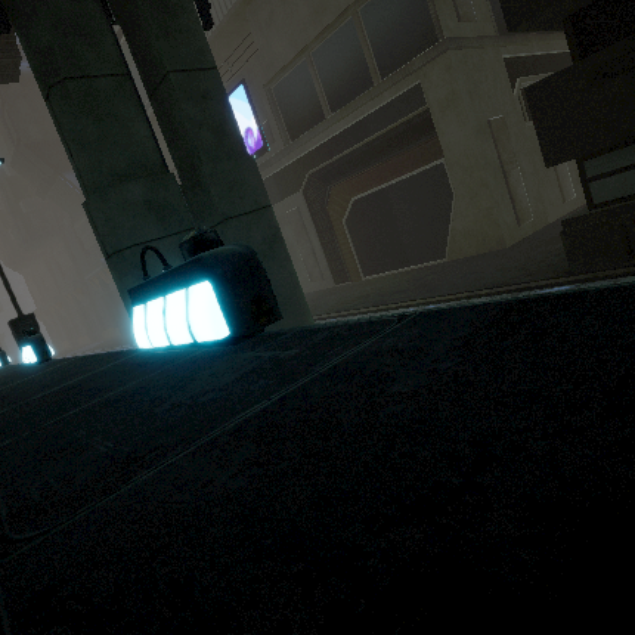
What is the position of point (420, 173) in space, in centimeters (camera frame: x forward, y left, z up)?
(1607, -340, 481)

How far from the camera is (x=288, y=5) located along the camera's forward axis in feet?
56.9

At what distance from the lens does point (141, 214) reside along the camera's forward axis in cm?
490

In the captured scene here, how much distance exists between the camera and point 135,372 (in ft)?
7.61

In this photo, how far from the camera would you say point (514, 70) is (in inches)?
646

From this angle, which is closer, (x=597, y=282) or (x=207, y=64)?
(x=207, y=64)

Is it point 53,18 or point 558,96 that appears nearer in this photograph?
point 53,18

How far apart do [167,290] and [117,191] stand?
301cm

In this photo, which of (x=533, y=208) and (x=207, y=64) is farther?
(x=533, y=208)

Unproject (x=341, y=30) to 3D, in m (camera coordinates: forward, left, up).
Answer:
(16.40, -0.80, 9.90)

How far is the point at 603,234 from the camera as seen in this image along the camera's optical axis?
8.73 metres

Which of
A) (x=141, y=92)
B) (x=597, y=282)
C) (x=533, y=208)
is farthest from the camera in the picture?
(x=141, y=92)

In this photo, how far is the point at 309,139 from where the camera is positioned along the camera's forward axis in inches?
744

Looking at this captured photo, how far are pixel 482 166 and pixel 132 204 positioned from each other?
12243mm

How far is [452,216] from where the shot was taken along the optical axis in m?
15.7

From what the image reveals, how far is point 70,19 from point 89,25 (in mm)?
184

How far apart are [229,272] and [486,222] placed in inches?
572

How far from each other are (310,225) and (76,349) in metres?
41.9

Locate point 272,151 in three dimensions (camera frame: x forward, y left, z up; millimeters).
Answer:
(20798, 2036, 7320)

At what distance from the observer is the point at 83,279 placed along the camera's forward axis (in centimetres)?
4872

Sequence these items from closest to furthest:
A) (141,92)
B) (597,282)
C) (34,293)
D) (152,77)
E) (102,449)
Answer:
(102,449), (152,77), (597,282), (141,92), (34,293)

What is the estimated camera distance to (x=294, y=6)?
17.2 m

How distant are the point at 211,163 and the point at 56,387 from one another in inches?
138
